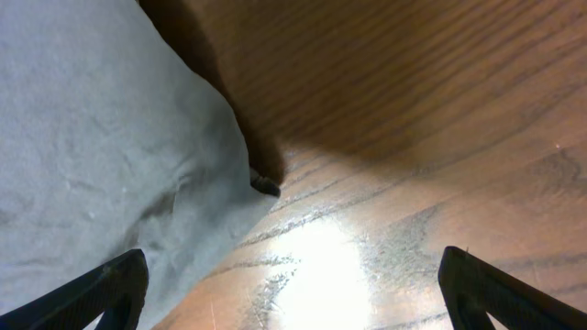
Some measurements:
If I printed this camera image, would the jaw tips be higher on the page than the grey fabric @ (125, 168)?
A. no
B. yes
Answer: A
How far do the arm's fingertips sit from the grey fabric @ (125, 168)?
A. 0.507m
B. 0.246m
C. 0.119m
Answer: C
